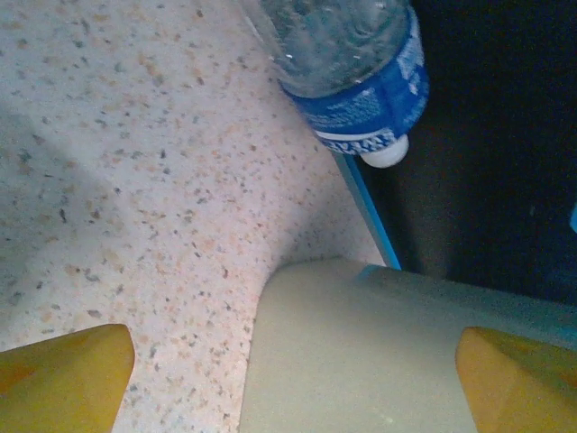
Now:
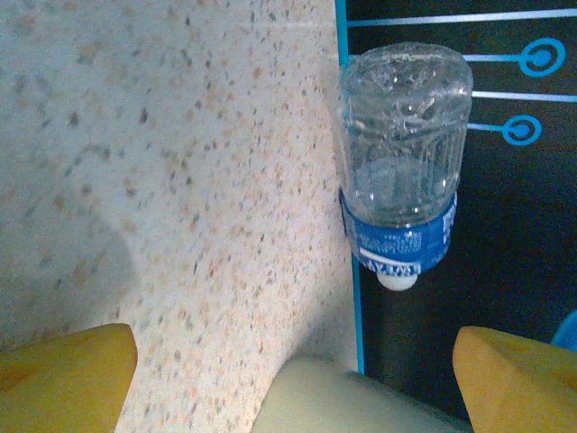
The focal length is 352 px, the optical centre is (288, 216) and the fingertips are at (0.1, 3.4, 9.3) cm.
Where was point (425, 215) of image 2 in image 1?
[371, 63]
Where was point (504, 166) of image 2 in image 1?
out of view
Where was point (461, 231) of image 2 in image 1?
[445, 72]
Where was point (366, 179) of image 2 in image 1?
[277, 39]
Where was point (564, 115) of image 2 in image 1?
out of view
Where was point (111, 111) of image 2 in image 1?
out of view
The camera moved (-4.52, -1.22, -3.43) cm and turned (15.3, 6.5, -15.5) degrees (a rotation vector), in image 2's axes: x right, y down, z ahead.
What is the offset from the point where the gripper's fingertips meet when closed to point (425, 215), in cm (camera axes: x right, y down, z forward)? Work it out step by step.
Match in image 1: (371, 63)
Lens distortion: small
Corrected for the turn = (371, 63) rotated by (-15.3, -6.5, 15.5) degrees = (348, 186)
Disparity in x = 348 - 425 = -77 px
Pixels from centre = 348 - 288 = 60 px
Depth = (focal length * move right - pixels from centre * move ahead) / disparity = (352 * (-4.52) - 60 * (-3.43)) / (-77) = (-1591.04 - (-205.8)) / (-77) = -1385.24 / (-77) = 18.0 cm
Right of the camera = (x - centre x) * depth / focal length = (425 - 288) * 18.0 / 352 = 7.0 cm
Down from the camera = (y - centre y) * depth / focal length = (215 - 216) * 18.0 / 352 = -0.1 cm
From the fingertips = (right, down, depth) - fingertips = (7.0, -0.1, 18.0) - (0.1, 3.4, 9.3) = (6.9, -3.5, 8.7) cm
Between the fingers? no
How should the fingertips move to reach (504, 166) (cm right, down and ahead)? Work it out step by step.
Match in image 1: out of view, so can't triangulate
Estimated depth: about 20.1 cm
Right of the camera: about 12.5 cm
Down from the camera: about -2.9 cm
From the fingertips = (right, down, depth) - fingertips = (12.5, -2.9, 20.1) - (0.1, 3.4, 9.3) = (12.4, -6.3, 10.8) cm
Between the fingers? no
